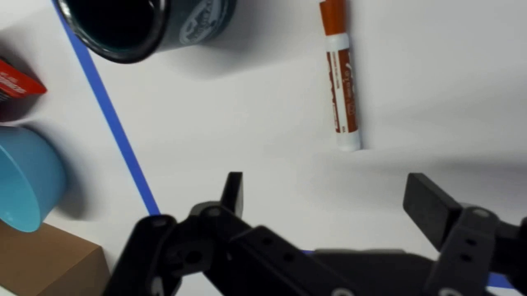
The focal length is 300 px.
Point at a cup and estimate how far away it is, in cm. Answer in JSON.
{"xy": [202, 24], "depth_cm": 22.3}
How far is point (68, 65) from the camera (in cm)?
37.5
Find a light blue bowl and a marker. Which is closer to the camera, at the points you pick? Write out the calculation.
Light blue bowl: at (45, 173), depth ≈ 43.1 cm
Marker: at (342, 86), depth ≈ 23.5 cm
Depths: 23.5 < 43.1
Closer to the camera: marker
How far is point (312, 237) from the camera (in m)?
0.33
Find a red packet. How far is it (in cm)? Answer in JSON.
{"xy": [18, 82], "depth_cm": 39.4}
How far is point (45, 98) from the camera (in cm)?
42.1
